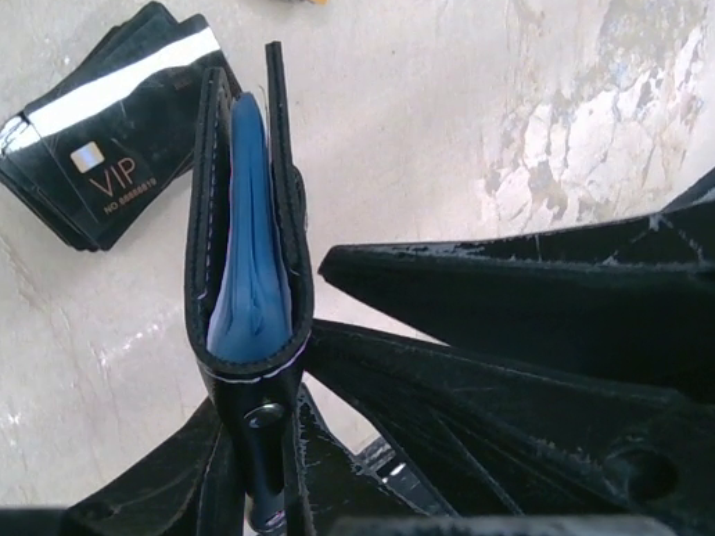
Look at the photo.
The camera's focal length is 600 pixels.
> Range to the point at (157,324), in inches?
That's 11.1 in.
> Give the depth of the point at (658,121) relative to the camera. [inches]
The point at (658,121) sits about 19.4 in away.
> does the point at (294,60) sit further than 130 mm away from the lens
yes
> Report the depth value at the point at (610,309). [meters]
0.109 m from the camera.
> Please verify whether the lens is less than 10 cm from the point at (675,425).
yes
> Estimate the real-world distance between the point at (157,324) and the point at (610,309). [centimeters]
I get 22.4 cm.
